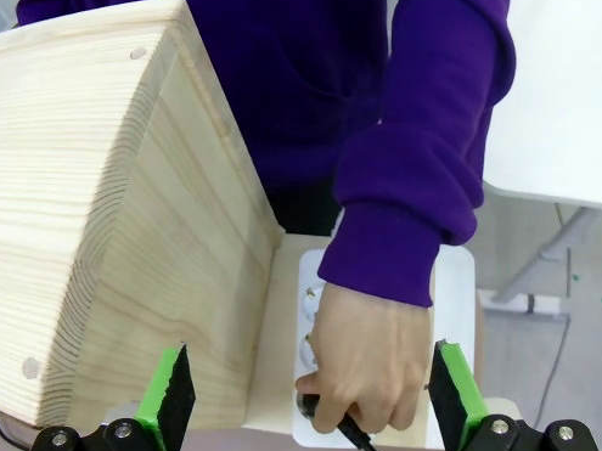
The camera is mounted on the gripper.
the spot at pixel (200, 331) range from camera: 267 millimetres.
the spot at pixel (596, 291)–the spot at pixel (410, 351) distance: 1350 millimetres.
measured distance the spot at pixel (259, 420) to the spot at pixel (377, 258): 209 millimetres.
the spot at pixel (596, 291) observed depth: 1253 millimetres.
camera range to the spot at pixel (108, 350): 166 millimetres.
